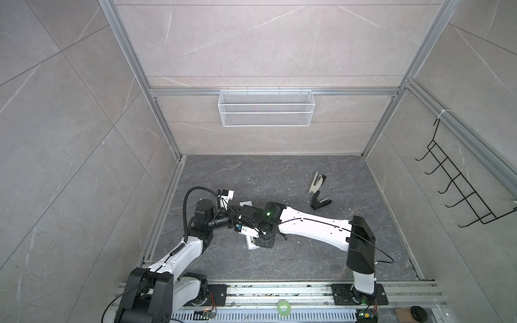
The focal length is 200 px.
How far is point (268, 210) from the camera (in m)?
0.558
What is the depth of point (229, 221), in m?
0.728
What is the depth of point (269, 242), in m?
0.688
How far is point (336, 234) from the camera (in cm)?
47.3
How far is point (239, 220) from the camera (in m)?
0.625
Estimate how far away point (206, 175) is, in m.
1.139
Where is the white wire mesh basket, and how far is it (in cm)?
(231, 114), 100.3 cm
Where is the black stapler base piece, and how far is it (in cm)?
(315, 204), 98.7 cm
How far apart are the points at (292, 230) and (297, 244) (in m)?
0.398
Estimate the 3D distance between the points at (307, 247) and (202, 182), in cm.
64.3
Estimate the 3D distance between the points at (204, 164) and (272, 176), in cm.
41.7
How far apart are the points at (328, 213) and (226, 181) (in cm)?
56.7
